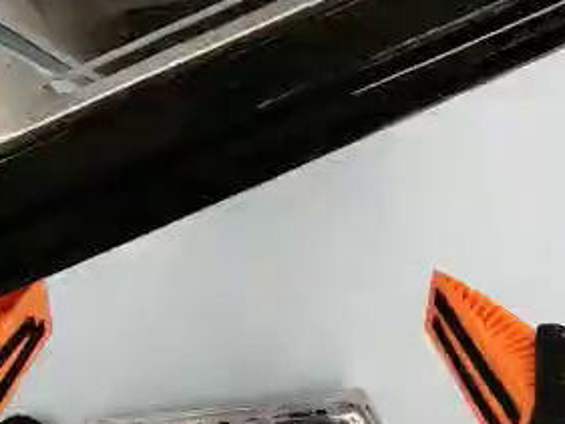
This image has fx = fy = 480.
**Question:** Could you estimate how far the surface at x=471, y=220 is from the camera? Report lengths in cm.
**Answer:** It's about 97.3 centimeters away.

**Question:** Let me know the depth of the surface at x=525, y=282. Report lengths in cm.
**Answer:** The surface at x=525, y=282 sits about 99.3 centimeters away.

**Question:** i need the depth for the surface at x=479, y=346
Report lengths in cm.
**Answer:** It's about 15.1 centimeters away.

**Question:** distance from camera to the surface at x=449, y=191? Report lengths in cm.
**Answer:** The depth is 96.5 centimeters.

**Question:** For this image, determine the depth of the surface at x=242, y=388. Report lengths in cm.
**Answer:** The camera is 95.1 centimeters from the surface at x=242, y=388.

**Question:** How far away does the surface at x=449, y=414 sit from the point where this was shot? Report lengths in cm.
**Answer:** I'd estimate 99.6 centimeters.

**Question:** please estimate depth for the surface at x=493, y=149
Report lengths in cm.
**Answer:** Roughly 96.9 centimeters.

